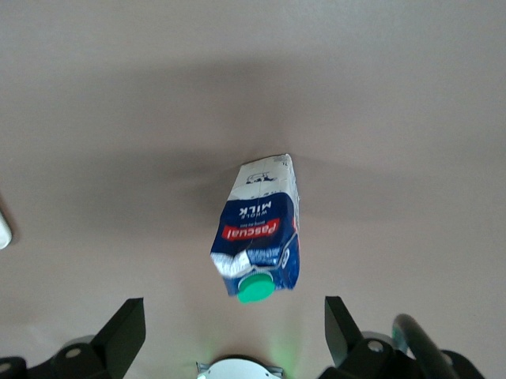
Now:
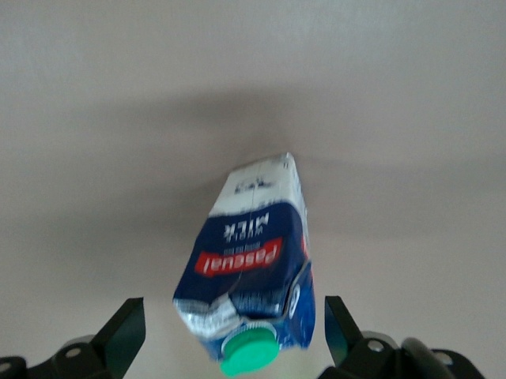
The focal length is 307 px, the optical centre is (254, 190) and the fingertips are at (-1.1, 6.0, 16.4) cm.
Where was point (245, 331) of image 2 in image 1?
[254, 274]
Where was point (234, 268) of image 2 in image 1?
[247, 235]
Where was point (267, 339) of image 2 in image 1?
[267, 280]
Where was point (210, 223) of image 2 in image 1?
[229, 205]
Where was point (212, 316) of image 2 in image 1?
[235, 263]
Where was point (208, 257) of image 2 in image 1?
[230, 228]
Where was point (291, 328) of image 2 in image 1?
[282, 275]
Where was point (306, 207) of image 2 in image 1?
[298, 195]
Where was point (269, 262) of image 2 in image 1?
[270, 233]
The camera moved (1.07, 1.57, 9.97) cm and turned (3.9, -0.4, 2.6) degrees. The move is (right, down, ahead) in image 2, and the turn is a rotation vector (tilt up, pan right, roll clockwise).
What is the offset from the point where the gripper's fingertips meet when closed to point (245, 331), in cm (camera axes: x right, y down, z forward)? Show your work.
Same point in image 1: (254, 274)
Lens distortion: small
Corrected for the turn = (254, 274) rotated by (-3.9, 0.4, -2.6) degrees = (261, 297)
Shift in y = 297 - 331 = -34 px
Pixels from centre = 297 - 190 = 107 px
Depth = (focal length * move down - pixels from centre * move ahead) / shift = (307 * 1.57 - 107 * 9.97) / (-34) = (481.99 - 1066.79) / (-34) = -584.8 / (-34) = 17.2 cm
Right of the camera = (x - centre x) * depth / focal length = (245 - 254) * 17.2 / 307 = -0.5 cm
Down from the camera = (y - centre y) * depth / focal length = (331 - 190) * 17.2 / 307 = 7.9 cm
From the fingertips = (right, down, depth) - fingertips = (-0.5, 7.9, 17.2) - (-1.1, 6.0, 16.4) = (0.6, 1.9, 0.8) cm
Between the fingers? no
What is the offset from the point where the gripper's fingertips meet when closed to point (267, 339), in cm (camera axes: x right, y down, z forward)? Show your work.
Same point in image 1: (267, 280)
Lens distortion: small
Corrected for the turn = (267, 280) rotated by (-3.9, 0.4, -2.6) degrees = (274, 302)
Shift in y = 302 - 339 = -37 px
Pixels from centre = 302 - 190 = 112 px
Depth = (focal length * move down - pixels from centre * move ahead) / shift = (307 * 1.57 - 112 * 9.97) / (-37) = (481.99 - 1116.64) / (-37) = -634.65 / (-37) = 17.2 cm
Right of the camera = (x - centre x) * depth / focal length = (267 - 254) * 17.2 / 307 = 0.7 cm
Down from the camera = (y - centre y) * depth / focal length = (339 - 190) * 17.2 / 307 = 8.3 cm
From the fingertips = (right, down, depth) - fingertips = (0.7, 8.3, 17.2) - (-1.1, 6.0, 16.4) = (1.8, 2.3, 0.8) cm
Between the fingers? no
